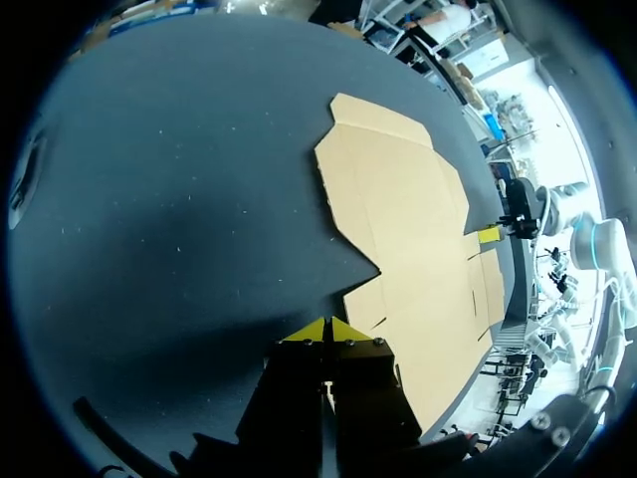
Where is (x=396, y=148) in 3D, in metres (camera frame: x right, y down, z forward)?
(0.080, -0.112, 0.214)

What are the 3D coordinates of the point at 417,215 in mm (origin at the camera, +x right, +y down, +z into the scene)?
(96, -32, 208)

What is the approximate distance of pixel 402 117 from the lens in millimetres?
244

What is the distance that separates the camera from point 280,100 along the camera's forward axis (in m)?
0.148

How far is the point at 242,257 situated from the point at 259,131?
0.307 feet

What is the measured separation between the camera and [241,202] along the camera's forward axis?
4.74 inches

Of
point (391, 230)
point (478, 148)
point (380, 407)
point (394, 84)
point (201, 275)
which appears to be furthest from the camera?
point (478, 148)

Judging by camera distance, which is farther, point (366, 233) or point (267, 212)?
point (366, 233)

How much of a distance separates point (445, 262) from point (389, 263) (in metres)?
0.104

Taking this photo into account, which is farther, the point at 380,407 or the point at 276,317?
the point at 276,317

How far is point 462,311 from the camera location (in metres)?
0.236

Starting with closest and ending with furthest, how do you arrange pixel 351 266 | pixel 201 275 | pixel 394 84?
pixel 201 275
pixel 351 266
pixel 394 84

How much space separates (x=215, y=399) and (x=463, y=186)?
0.432m

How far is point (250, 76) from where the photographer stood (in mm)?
136

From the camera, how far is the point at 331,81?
0.613 feet

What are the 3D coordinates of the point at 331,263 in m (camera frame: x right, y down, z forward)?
(0.003, 0.012, 0.145)

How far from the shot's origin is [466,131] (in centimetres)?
45.0

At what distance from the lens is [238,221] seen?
0.386ft

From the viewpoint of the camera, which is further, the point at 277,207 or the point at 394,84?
the point at 394,84

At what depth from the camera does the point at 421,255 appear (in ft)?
0.656

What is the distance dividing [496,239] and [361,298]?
28.5cm

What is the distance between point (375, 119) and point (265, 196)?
0.557 feet

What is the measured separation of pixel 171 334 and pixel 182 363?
0.019 meters
